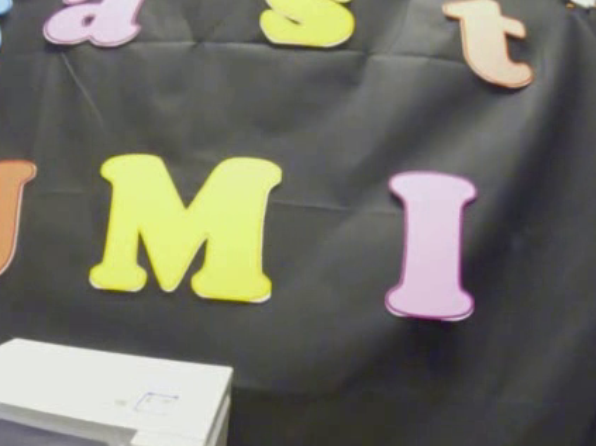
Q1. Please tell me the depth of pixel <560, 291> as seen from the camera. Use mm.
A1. The camera depth at pixel <560, 291> is 808 millimetres.

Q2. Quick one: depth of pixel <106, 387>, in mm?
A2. The distance from the camera to pixel <106, 387> is 520 millimetres.

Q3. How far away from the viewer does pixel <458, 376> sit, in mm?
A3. Seen from the camera, pixel <458, 376> lies at a depth of 791 millimetres.

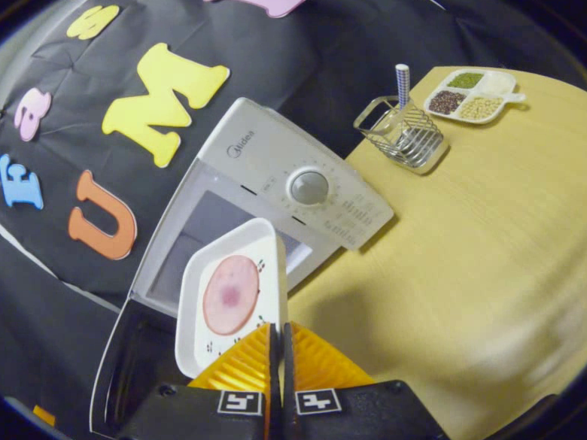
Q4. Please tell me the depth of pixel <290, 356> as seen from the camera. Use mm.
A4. The camera depth at pixel <290, 356> is 97 millimetres.

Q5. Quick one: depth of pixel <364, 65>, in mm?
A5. The distance from the camera to pixel <364, 65> is 478 millimetres.

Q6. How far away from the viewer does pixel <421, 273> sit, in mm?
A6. Seen from the camera, pixel <421, 273> lies at a depth of 216 millimetres.

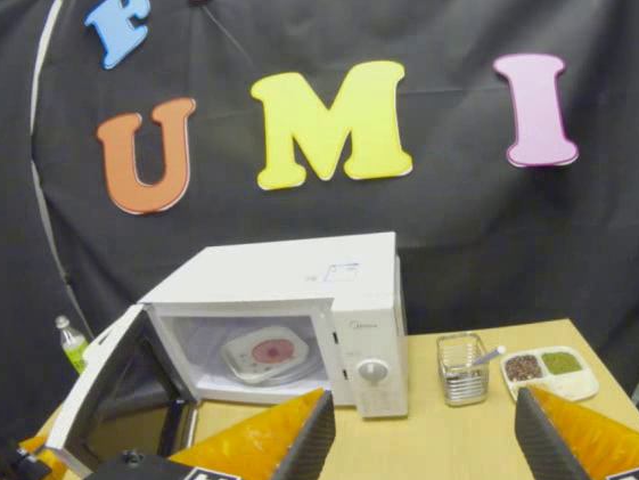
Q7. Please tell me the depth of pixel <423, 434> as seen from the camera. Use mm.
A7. The camera depth at pixel <423, 434> is 449 millimetres.

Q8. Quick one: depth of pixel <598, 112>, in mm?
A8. The distance from the camera to pixel <598, 112> is 601 millimetres.

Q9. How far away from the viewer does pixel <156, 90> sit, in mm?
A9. Seen from the camera, pixel <156, 90> lies at a depth of 779 millimetres.

